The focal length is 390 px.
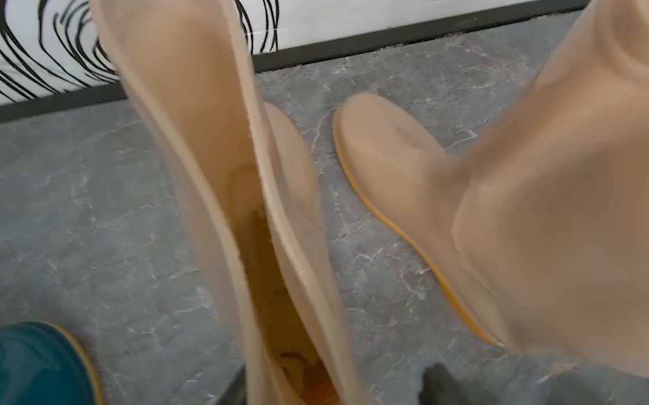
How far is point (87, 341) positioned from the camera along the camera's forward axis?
1.083 feet

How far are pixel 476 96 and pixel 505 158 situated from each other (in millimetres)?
257

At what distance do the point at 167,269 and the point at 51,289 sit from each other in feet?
0.298

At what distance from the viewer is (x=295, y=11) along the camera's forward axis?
0.397 meters

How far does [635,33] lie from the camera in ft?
0.330

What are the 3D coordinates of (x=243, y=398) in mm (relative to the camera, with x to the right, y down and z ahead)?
(-16, 37, 85)

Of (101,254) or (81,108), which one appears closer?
(101,254)

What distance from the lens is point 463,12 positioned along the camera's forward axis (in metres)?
0.450

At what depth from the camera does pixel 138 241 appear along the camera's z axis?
35.2 cm

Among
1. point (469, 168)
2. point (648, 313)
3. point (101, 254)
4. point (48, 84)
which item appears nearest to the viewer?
point (648, 313)

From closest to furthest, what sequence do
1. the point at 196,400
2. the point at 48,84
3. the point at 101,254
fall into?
the point at 196,400 → the point at 101,254 → the point at 48,84

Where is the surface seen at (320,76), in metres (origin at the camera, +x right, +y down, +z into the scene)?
(-0.004, -0.125, 0.402)

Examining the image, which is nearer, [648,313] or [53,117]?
[648,313]

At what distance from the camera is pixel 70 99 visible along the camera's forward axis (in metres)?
0.400

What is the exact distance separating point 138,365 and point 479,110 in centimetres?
37.7

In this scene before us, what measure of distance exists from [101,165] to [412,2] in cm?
35.8

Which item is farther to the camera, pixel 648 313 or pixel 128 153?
pixel 128 153

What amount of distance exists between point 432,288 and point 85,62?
394mm

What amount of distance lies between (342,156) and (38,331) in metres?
0.262

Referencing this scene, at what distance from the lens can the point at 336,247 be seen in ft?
1.161

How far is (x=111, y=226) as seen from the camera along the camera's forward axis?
13.97 inches

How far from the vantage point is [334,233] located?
0.357 metres

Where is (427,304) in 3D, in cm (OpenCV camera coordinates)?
(9.0, 8.0, 34.2)
